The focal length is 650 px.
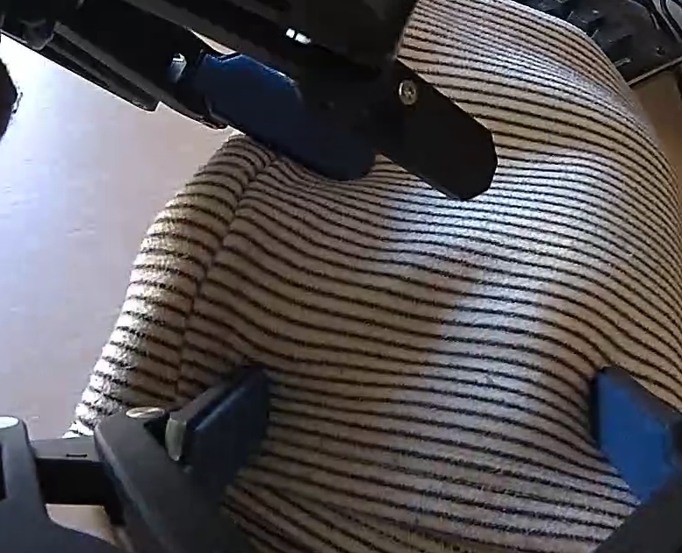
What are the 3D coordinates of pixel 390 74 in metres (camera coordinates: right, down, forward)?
(0.009, -0.037, 0.115)

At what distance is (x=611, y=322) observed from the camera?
0.502 feet

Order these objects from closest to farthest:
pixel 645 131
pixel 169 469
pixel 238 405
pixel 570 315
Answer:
1. pixel 169 469
2. pixel 238 405
3. pixel 570 315
4. pixel 645 131

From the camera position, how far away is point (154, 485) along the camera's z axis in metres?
0.08

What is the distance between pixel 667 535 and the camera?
0.202 ft

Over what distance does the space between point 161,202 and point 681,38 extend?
0.32m

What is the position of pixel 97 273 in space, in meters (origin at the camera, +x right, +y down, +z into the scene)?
(-0.088, 0.000, 0.225)

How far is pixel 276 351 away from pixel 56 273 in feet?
0.40

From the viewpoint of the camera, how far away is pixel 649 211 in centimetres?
18.1

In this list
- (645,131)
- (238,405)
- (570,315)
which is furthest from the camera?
(645,131)

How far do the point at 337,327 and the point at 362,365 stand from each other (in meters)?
0.01

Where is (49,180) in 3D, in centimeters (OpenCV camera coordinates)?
(-12.2, -3.8, 25.2)

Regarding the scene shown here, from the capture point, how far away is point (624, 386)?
4.69 inches

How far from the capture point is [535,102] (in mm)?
194

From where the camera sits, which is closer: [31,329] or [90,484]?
[90,484]

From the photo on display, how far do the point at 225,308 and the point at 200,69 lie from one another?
7.0 centimetres

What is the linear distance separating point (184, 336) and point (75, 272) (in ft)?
0.34

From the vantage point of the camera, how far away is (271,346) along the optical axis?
143mm

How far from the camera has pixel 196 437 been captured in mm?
103

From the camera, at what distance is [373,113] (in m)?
0.12

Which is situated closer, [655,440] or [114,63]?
[655,440]

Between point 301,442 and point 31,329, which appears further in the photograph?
point 31,329

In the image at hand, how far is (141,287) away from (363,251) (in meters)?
0.05
